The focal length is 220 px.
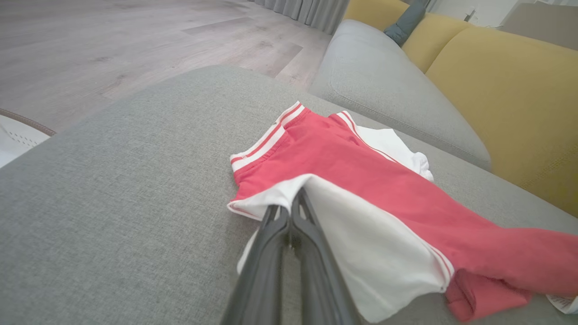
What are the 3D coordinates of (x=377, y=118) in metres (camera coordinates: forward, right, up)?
(0.590, 0.238, 0.145)

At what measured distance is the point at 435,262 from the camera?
0.418ft

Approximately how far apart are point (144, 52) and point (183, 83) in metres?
1.108

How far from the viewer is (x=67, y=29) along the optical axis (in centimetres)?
105.0

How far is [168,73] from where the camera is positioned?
3.374 ft

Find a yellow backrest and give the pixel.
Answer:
(505,90)

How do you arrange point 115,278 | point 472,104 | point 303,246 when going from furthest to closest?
point 472,104 > point 115,278 > point 303,246

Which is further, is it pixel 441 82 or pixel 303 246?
pixel 441 82

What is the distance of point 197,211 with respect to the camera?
17.5cm

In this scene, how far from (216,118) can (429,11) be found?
355.2 centimetres

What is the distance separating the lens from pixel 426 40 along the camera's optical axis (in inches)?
61.87

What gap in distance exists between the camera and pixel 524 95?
0.655 metres

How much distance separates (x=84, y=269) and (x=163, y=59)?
129.5 centimetres

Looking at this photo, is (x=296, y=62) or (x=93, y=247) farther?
(x=296, y=62)

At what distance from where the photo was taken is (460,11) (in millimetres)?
1904

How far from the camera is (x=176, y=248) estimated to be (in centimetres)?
15.2

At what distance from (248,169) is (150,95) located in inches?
7.17

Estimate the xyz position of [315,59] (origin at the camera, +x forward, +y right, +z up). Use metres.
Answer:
(2.057, 0.255, 1.060)
